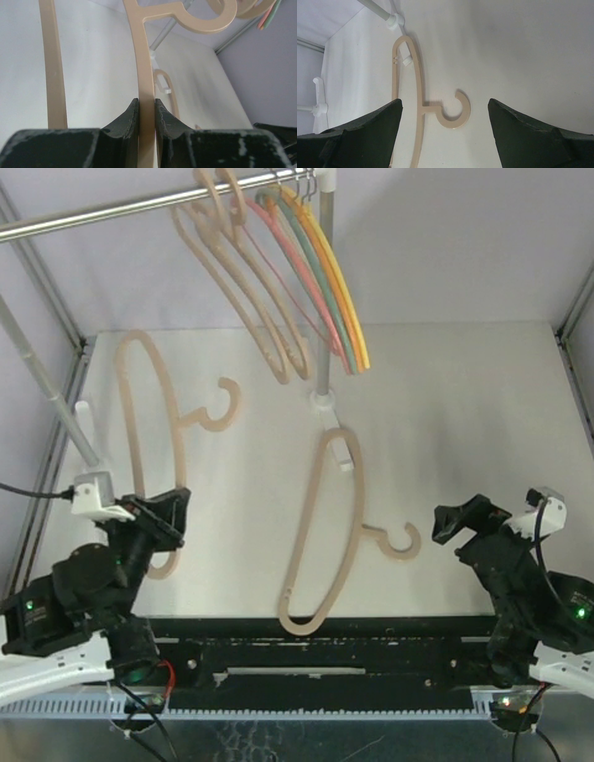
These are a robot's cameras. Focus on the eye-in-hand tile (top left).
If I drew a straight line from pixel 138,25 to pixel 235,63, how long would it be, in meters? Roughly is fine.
0.93 m
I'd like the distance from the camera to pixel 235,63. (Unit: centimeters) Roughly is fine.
91 cm
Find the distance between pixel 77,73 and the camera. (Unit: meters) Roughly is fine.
0.44 m
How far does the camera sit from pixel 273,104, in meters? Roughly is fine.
0.71 m
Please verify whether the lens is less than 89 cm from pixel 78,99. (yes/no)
yes
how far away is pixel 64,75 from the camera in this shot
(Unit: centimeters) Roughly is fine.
41 cm
